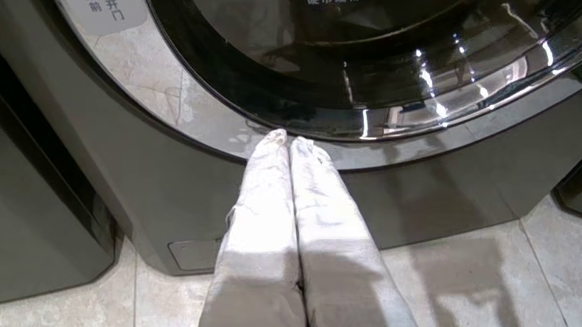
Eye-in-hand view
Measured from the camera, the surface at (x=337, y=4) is 355 millimeters away.
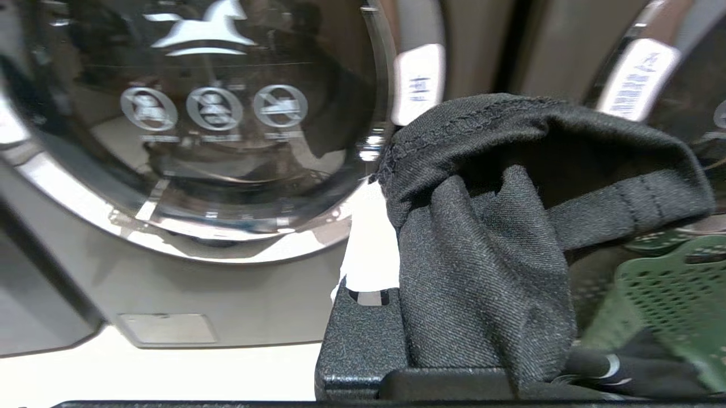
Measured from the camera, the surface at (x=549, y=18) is 387 millimeters away.
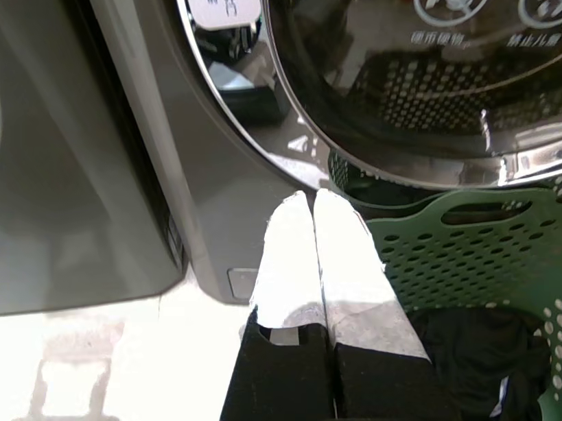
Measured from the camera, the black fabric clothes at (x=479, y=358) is 630 millimeters away.
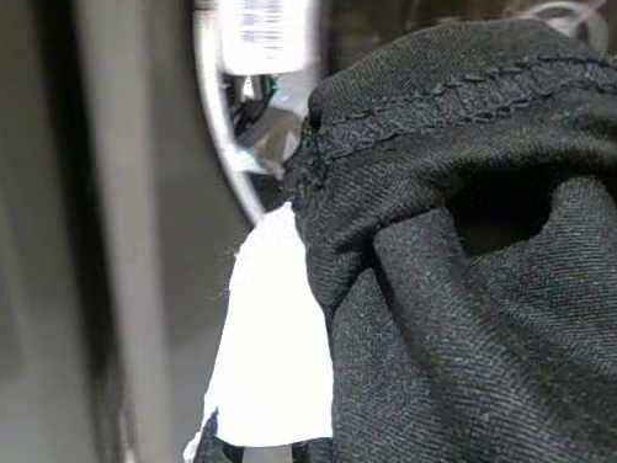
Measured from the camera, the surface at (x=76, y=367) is 655 millimeters away.
